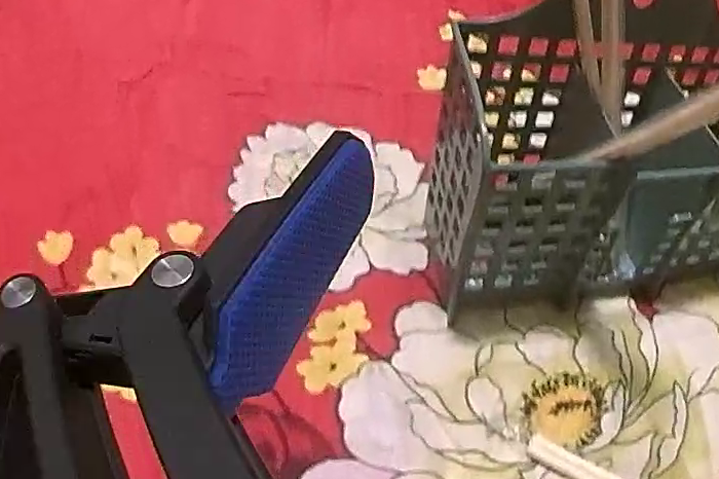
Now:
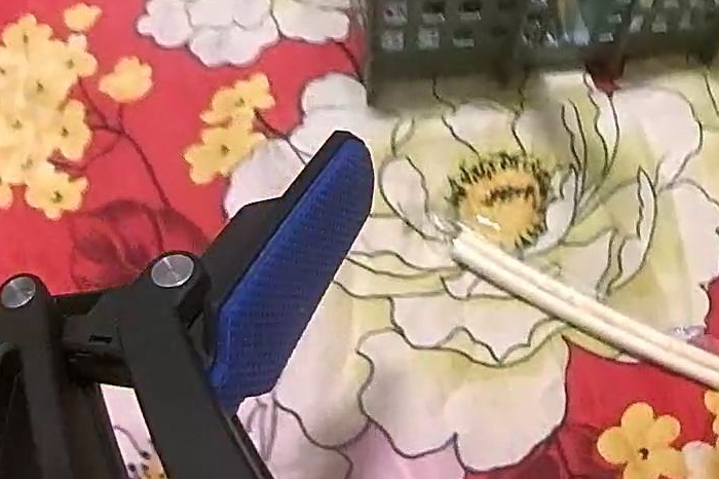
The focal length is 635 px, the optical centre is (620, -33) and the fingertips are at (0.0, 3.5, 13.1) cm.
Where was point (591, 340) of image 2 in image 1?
out of view
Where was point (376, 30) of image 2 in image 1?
[463, 277]
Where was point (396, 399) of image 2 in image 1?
out of view
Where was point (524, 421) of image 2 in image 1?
out of view
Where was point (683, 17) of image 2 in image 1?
[713, 251]
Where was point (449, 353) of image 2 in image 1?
out of view
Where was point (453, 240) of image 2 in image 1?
[527, 441]
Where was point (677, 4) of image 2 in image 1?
[709, 244]
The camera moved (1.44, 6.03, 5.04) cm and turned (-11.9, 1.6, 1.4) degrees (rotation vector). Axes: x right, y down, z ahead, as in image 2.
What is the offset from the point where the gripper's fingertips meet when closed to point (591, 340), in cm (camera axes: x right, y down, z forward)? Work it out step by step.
Match in image 1: out of view, so can't triangulate
Estimated depth ≈ 17.6 cm
Right of the camera ≈ -0.9 cm
Down from the camera ≈ 11.8 cm
From the fingertips = (right, down, depth) - fingertips = (-0.9, 11.8, 17.6) - (0.0, 3.5, 13.1) = (-0.9, 8.3, 4.5) cm
Between the fingers? no
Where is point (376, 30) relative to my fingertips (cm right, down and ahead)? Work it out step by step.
Match in image 1: (463, 277)
Lens distortion: too large to triangulate
Estimated depth ≈ 21.5 cm
Right of the camera ≈ -8.8 cm
Down from the camera ≈ 2.2 cm
From the fingertips = (right, down, depth) - fingertips = (-8.8, 2.2, 21.5) - (0.0, 3.5, 13.1) = (-8.8, -1.3, 8.4) cm
Between the fingers? no
